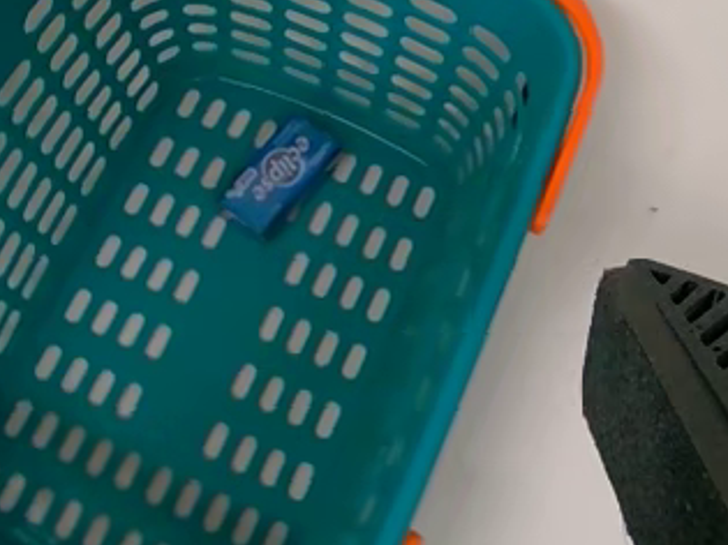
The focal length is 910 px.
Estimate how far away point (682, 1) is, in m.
0.461
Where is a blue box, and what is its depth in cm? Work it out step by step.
Position in the image: (285, 169)
Opposite edges: (236, 218), (322, 132)
Span in pixels = √((322 − 236)² + (218 − 132)²) = 122 px
Real span ≈ 7.6 cm
Distance = focal length × real span / span in pixels = 910 × 7.6 / 122 = 56.7 cm
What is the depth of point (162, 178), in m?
0.571
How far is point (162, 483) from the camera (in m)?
0.509
